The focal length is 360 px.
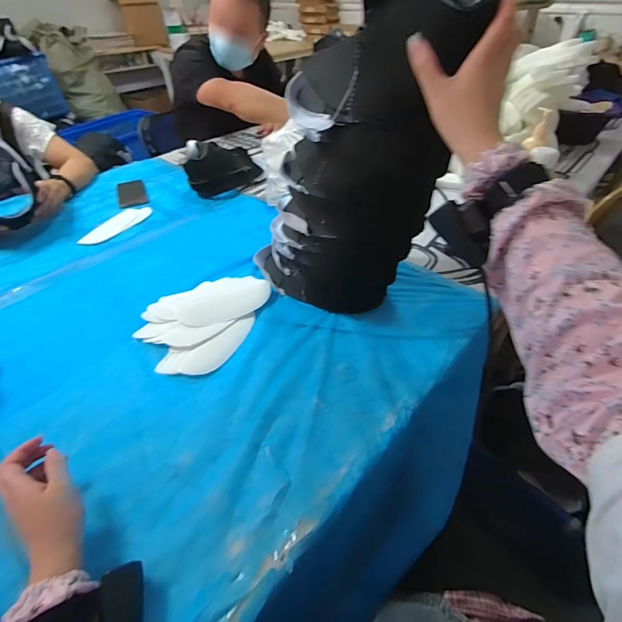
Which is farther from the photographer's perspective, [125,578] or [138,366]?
[138,366]

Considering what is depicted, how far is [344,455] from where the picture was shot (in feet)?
1.516

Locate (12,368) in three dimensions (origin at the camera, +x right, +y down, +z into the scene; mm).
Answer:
(-475, 91, 576)

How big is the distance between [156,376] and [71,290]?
318 mm

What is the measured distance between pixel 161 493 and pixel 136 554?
64 mm

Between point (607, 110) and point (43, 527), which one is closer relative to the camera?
point (43, 527)

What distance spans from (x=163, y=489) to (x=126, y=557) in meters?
0.073

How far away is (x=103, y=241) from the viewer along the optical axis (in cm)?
86.7

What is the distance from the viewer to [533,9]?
1.410 m

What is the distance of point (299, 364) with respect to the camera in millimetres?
568

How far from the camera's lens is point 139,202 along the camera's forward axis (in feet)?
3.350

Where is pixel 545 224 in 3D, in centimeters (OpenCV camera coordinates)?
(19.4, -7.2, 30.0)

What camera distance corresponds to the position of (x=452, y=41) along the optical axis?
0.349 meters

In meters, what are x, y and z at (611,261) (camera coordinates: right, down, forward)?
(0.233, -0.039, 0.281)

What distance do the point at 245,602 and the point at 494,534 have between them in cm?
71.3

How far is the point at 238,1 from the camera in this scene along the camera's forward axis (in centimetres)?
107.9

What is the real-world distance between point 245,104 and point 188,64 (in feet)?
1.080

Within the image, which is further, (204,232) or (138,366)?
(204,232)

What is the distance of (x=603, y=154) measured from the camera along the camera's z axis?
119.8cm

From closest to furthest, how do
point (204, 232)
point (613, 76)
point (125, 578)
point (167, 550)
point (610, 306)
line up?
1. point (610, 306)
2. point (125, 578)
3. point (167, 550)
4. point (204, 232)
5. point (613, 76)

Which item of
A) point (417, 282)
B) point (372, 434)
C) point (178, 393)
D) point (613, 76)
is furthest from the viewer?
point (613, 76)

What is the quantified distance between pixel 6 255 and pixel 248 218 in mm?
575

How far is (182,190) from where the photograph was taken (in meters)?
1.062
